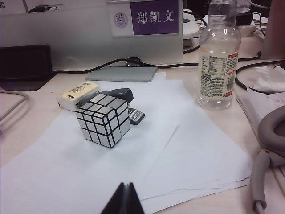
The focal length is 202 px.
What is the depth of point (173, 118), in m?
0.364
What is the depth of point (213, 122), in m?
0.345
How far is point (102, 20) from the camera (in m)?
0.547
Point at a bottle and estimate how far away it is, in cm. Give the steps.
Pixel: (218, 58)
Edge pixels: (199, 54), (237, 55)
Span in the image = √((237 - 199)² + (55 - 54)²) = 38 px
True span ≈ 5.9 cm
Depth = focal length · true span / span in the image = 202 · 5.9 / 38 = 31.4 cm
